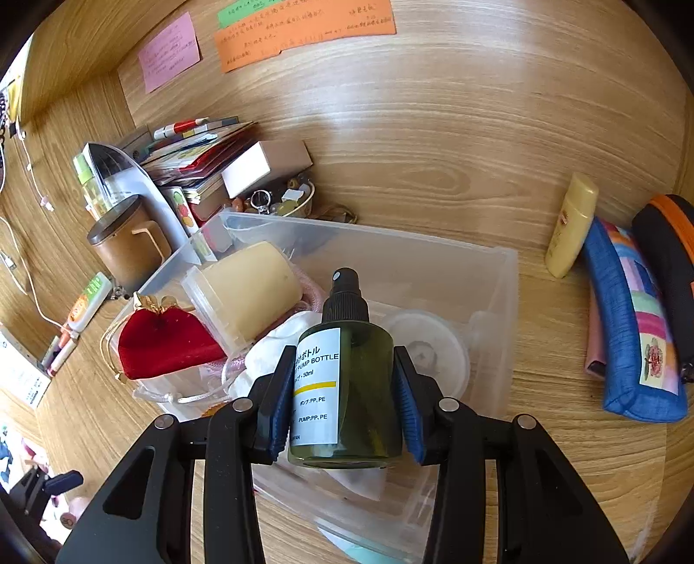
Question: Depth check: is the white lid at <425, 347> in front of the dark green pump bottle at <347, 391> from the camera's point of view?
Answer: Nope.

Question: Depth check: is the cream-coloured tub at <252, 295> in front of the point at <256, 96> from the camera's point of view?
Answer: Yep.

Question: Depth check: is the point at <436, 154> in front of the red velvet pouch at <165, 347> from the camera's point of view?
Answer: Nope.

